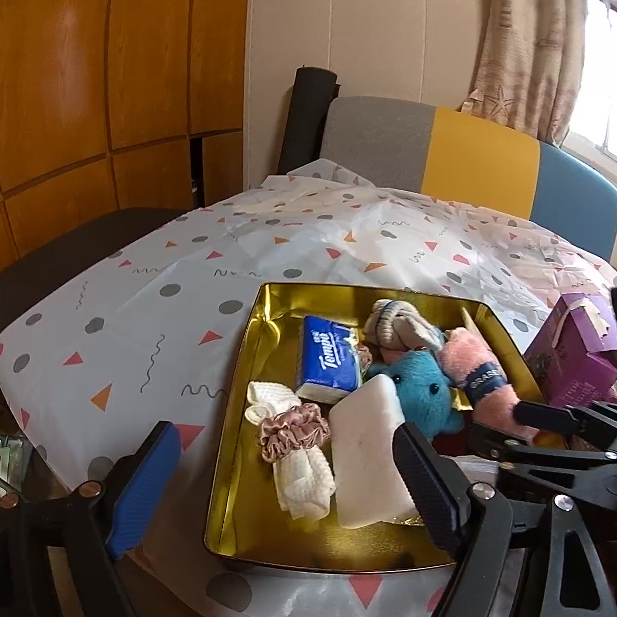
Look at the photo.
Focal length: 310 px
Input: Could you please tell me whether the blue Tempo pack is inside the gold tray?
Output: Yes, the blue Tempo pack is inside the gold tray.
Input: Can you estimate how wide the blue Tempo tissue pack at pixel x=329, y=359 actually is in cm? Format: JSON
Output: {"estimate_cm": 4.8}
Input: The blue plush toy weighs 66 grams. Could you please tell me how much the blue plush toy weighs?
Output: 66 grams
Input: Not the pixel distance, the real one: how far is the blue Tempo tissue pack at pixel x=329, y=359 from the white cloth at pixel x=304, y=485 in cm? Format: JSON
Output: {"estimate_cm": 10.3}
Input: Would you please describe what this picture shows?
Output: A gold tray holding a tissue pack, a white block, soft toys and rolled cloth items sits on a patterned plastic cover, with black gripper parts in the foreground.
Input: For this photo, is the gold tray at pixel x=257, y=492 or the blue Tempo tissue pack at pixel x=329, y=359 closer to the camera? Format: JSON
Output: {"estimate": "gold tray"}
